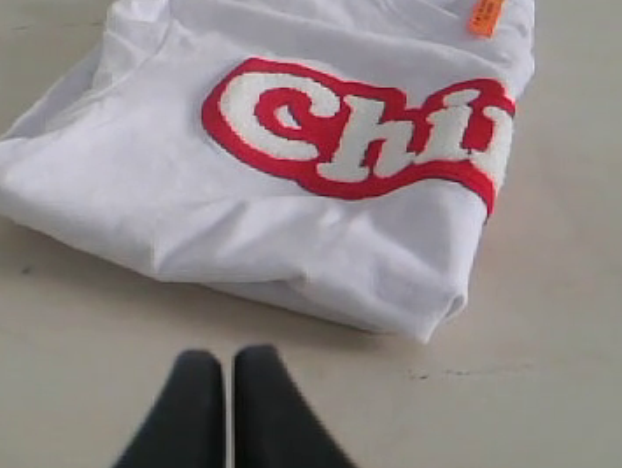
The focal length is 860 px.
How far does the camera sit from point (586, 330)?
387 mm

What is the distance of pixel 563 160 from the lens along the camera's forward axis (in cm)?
48.6

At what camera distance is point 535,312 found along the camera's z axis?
0.393 m

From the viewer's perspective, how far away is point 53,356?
34.7 centimetres

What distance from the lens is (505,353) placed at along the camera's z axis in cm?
37.2

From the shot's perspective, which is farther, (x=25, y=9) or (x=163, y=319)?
(x=25, y=9)

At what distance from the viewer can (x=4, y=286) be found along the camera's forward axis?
1.231 ft

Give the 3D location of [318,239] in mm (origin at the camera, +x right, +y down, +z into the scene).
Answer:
(3, 2, 365)

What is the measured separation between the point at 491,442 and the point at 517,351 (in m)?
0.050

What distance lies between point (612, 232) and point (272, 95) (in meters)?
0.184

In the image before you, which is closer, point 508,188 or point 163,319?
point 163,319

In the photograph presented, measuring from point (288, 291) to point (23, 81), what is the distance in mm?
251

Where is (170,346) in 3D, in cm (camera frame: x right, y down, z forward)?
(-5.8, 4.7, 35.9)

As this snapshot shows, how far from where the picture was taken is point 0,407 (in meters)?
0.325

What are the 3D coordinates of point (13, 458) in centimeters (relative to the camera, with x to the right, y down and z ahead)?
(-10.7, 8.1, 31.0)

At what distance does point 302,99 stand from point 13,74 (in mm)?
190

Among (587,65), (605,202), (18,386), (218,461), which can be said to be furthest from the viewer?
(587,65)

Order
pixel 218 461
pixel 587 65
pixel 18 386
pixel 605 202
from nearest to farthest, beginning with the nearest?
pixel 218 461, pixel 18 386, pixel 605 202, pixel 587 65

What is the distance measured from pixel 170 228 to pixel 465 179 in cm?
12.8

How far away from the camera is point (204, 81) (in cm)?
48.0

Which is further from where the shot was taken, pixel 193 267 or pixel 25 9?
pixel 25 9

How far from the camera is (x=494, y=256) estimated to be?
420mm
